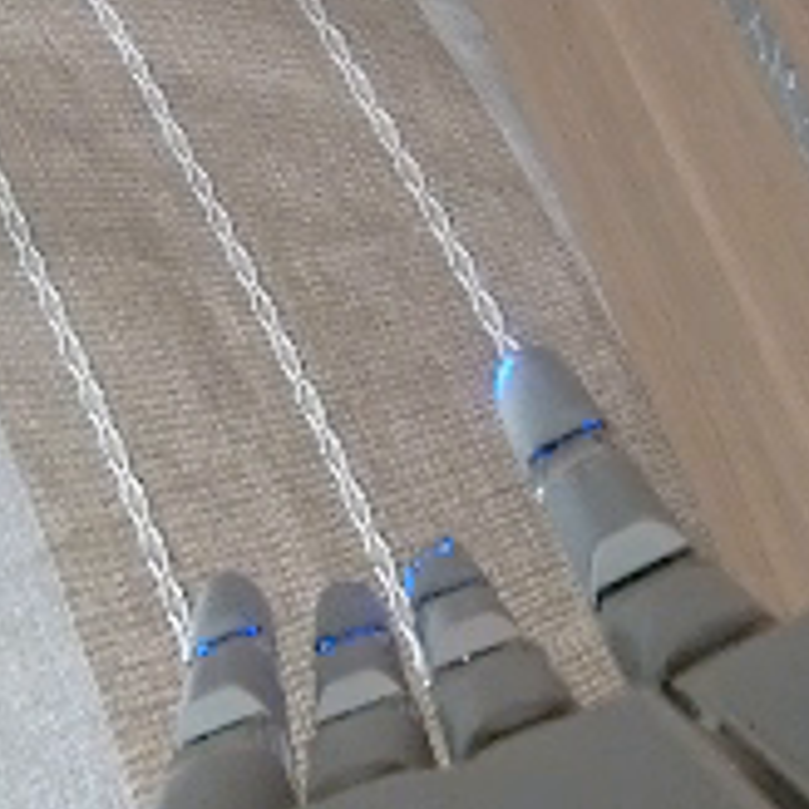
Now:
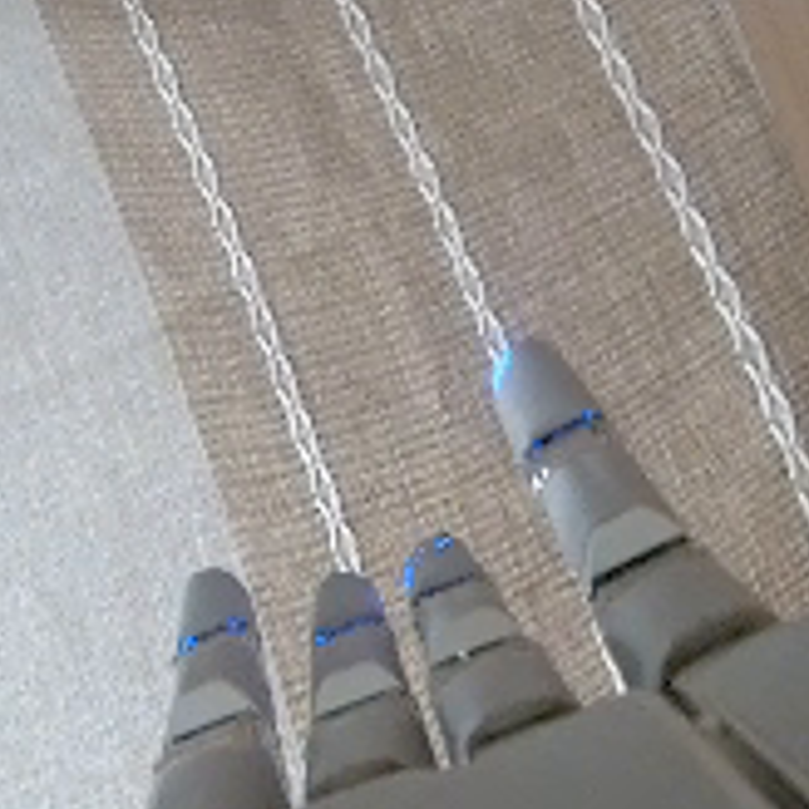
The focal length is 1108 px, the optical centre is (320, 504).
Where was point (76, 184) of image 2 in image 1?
out of view
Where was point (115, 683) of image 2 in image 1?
out of view
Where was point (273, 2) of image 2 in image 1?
[160, 240]
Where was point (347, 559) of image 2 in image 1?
hidden
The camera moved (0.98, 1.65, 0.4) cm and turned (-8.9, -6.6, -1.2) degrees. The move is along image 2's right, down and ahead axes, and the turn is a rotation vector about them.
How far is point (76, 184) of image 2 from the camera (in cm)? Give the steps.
Same point in image 1: out of view, so can't triangulate
Estimated depth ≈ 62.5 cm
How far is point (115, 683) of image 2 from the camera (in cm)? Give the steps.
Same point in image 1: out of view, so can't triangulate
Estimated depth ≈ 57.7 cm
